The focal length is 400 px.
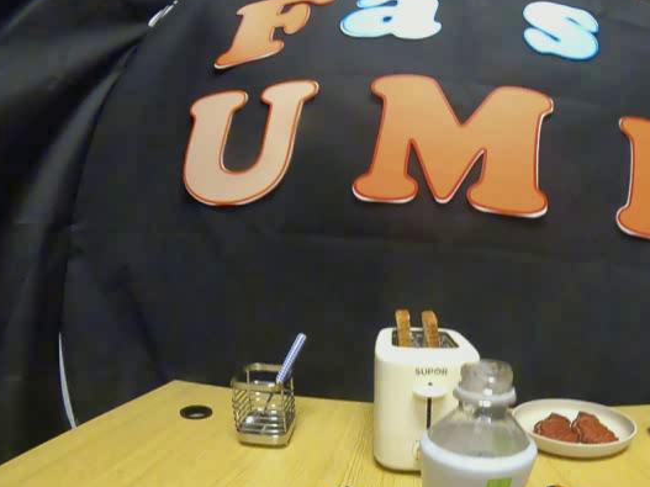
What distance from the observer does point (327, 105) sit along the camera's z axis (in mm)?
724

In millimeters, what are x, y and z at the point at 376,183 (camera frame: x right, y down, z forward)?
(81, -116, 667)

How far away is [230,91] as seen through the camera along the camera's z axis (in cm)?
80.0

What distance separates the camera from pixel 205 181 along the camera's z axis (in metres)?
0.76

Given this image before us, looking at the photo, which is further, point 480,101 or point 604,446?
point 480,101

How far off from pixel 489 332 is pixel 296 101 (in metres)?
0.60

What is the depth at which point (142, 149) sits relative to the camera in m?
0.83

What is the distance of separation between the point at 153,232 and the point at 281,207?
0.29m

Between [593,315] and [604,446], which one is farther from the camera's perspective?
[593,315]

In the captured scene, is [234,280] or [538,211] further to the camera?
[234,280]

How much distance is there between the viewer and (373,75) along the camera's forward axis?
72.2 centimetres

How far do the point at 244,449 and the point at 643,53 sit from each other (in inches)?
45.48

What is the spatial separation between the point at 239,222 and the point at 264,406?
389 millimetres

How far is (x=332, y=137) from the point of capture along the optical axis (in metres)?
0.70

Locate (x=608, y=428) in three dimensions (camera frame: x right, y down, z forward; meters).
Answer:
(0.365, 0.273, 0.380)

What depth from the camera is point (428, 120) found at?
2.196ft

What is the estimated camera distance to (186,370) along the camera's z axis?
0.74 meters

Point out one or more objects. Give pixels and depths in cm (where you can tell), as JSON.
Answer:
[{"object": "wire holder", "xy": [263, 405]}, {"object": "round plate", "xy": [576, 428], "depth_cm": 37.4}, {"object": "white toaster", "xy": [415, 397], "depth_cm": 35.4}]
